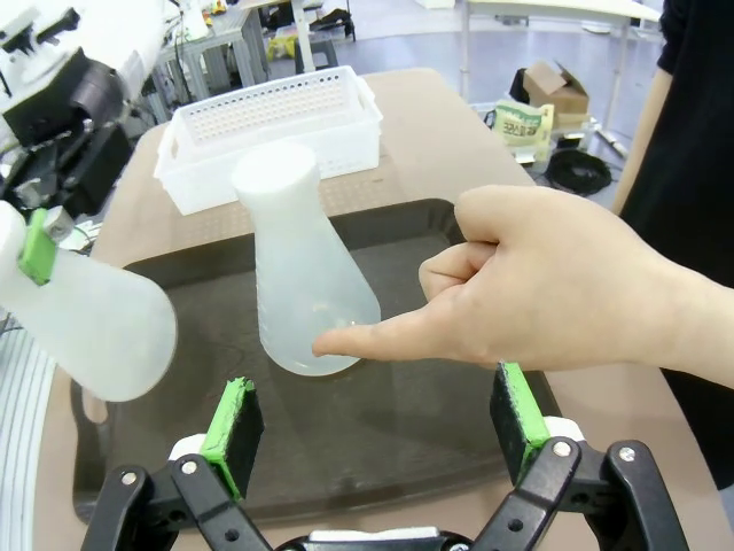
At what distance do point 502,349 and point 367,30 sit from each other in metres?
4.666

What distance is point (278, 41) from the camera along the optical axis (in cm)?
329.1

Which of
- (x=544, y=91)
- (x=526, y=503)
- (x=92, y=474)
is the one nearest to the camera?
(x=526, y=503)

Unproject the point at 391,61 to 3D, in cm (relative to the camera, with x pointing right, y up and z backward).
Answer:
(20.0, 191.0, -317.6)

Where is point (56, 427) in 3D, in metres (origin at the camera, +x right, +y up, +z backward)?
(-0.313, -0.141, -0.318)

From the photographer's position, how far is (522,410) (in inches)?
4.31

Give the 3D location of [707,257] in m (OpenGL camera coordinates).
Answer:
(0.266, 0.023, -0.249)

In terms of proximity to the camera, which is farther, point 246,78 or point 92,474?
point 246,78

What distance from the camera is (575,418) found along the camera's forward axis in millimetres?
289

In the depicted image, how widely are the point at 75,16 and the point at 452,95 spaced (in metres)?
0.602

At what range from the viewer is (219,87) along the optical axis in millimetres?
2562

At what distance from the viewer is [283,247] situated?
0.248 meters

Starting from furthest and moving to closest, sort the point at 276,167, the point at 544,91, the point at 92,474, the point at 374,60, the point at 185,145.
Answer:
the point at 374,60, the point at 544,91, the point at 185,145, the point at 92,474, the point at 276,167

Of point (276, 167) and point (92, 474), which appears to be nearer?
point (276, 167)

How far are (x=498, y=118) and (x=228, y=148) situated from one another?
4.812ft

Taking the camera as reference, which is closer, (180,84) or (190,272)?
(190,272)

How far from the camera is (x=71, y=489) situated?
0.910 feet

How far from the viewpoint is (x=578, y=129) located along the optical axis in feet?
6.474

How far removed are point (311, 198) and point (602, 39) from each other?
17.490 ft

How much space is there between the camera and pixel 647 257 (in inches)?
5.37

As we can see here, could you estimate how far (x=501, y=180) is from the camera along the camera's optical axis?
486 millimetres

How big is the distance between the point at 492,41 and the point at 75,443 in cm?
433.4

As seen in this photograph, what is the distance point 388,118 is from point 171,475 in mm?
616
